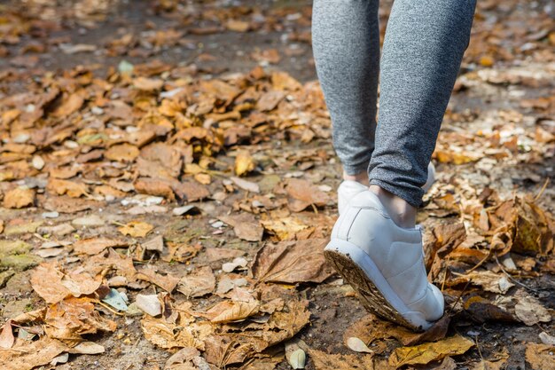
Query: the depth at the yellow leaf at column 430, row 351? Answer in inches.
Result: That's 43.3 inches.
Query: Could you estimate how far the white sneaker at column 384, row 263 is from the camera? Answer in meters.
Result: Roughly 1.037 meters.
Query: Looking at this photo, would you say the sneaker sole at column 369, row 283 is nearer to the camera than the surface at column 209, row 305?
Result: yes
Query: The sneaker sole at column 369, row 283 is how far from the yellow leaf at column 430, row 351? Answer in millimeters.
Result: Somewhere around 136 millimeters.
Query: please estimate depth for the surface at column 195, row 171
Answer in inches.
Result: 63.7 inches from the camera.
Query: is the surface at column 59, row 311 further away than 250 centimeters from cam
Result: no
